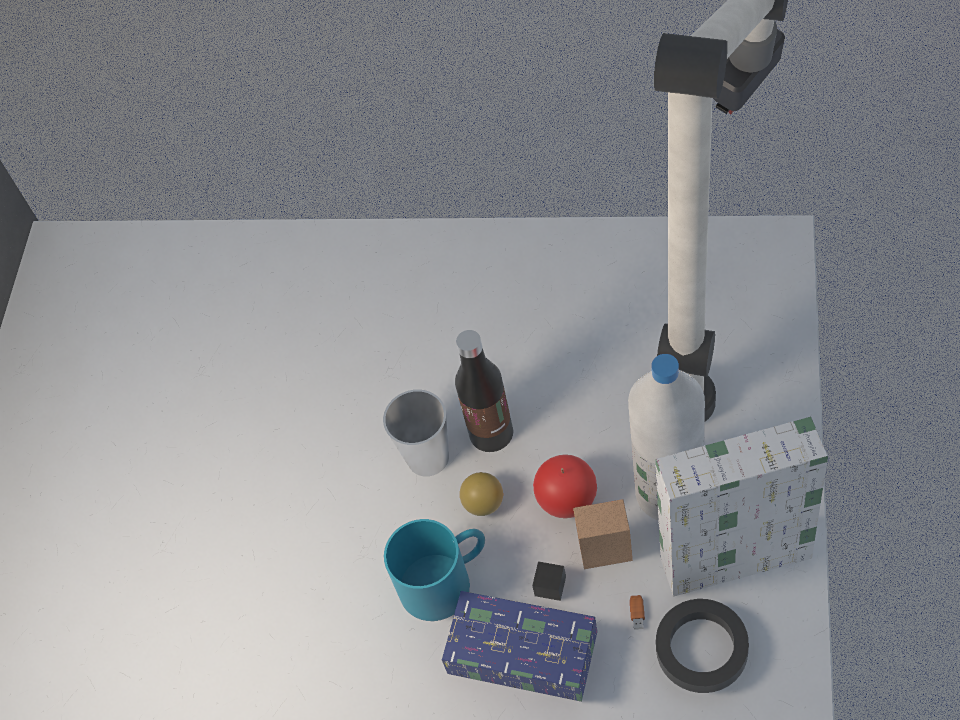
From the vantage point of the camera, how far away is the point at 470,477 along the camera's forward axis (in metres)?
1.872

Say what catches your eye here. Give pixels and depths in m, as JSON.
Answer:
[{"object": "USB stick", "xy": [637, 611], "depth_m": 1.791}]

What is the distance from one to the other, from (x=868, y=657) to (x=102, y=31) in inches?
94.92

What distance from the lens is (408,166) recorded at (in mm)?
3339

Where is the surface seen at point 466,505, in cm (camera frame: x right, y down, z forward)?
(-1.7, 18.6, 186.5)

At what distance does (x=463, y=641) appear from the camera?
1755 millimetres

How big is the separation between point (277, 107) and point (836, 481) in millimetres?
1597

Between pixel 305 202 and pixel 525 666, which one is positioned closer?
pixel 525 666

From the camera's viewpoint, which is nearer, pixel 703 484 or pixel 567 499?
pixel 703 484

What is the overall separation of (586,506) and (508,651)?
7.83 inches

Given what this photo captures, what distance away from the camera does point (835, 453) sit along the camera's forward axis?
9.252 ft

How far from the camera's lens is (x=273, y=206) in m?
3.327

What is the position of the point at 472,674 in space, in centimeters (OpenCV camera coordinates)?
(-0.9, 38.1, 176.5)

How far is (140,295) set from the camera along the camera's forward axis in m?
2.160

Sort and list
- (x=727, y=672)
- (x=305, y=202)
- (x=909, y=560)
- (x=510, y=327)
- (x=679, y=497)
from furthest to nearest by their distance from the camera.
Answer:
(x=305, y=202) > (x=909, y=560) > (x=510, y=327) > (x=727, y=672) > (x=679, y=497)

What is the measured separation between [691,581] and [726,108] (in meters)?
0.620

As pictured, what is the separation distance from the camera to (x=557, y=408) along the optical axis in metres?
1.968

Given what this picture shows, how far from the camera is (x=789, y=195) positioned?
3.159m
